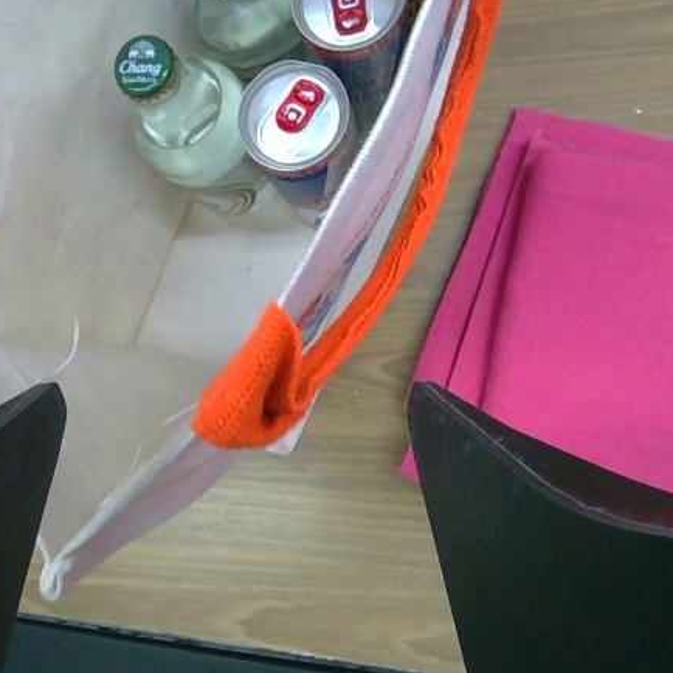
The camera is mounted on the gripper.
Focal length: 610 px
If depth is the z coordinate along the optical axis, pointing away from the lens, is the depth of the orange handle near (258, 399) lower than that of the bottle near (185, 98)?
a. yes
b. no
a.
If the orange handle is ranked as less distant from the camera than the bottle near (185, 98), is that ranking wrong or correct?
a. correct
b. wrong
a.
Moving the bottle near (185, 98) away from the photo's centre by pushing: which side is the pusher on, right or left?
a. left
b. right
b.
In a 1x2 grid whose cells are indexed by increasing x, which cell contains the pink cloth near (506, 303), column 1 or column 0?
a. column 1
b. column 0
a.
